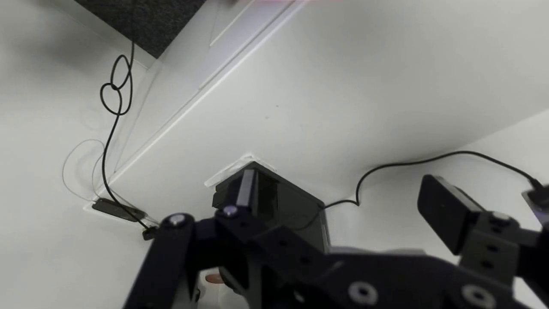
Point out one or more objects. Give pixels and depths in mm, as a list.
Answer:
- black coffee machine [296, 202]: 845 mm

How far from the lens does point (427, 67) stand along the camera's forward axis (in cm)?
57.3

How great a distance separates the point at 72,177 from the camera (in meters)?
0.969

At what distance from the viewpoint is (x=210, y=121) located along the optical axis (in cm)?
67.4

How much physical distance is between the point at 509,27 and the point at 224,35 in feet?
1.905

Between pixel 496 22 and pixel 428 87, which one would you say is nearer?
pixel 496 22

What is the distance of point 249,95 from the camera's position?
622mm

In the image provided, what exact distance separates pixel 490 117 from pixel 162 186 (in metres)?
0.871

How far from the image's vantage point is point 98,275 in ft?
2.939

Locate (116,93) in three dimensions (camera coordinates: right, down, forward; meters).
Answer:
(-0.631, -0.247, 1.204)

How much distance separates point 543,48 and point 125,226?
120.6 cm

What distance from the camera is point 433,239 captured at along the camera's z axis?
0.710 metres

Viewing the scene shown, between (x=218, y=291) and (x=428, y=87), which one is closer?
(x=428, y=87)

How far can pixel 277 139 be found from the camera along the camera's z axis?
0.726 m

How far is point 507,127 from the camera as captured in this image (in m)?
0.705

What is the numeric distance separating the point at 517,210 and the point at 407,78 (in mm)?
370

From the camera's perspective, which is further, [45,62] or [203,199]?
[45,62]

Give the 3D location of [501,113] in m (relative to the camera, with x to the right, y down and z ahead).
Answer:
(0.526, -0.092, 0.670)
